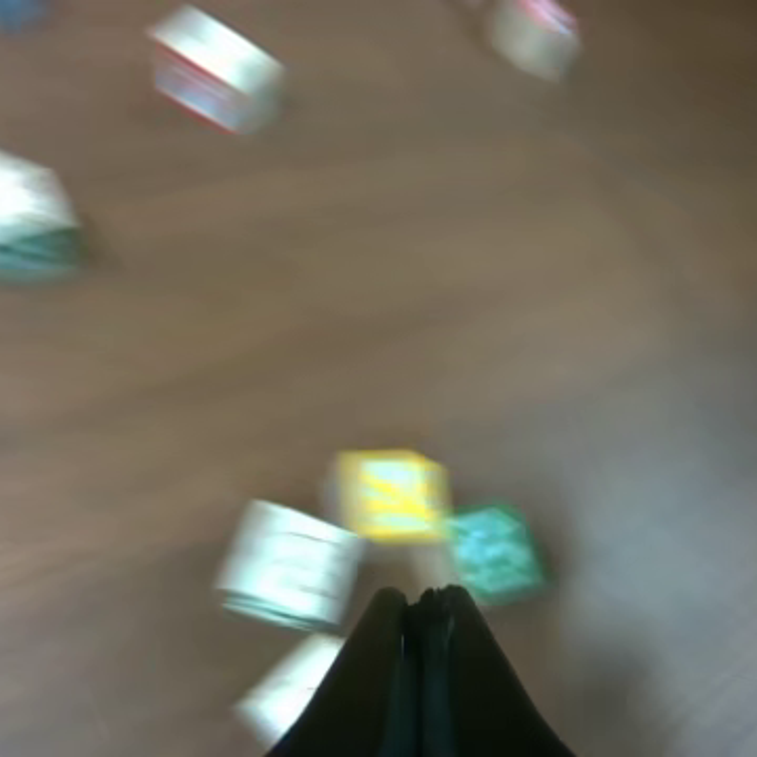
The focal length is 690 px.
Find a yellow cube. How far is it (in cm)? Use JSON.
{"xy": [390, 480], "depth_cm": 24.0}
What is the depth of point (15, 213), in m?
0.24
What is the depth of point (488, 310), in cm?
33.0
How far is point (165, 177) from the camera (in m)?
0.30
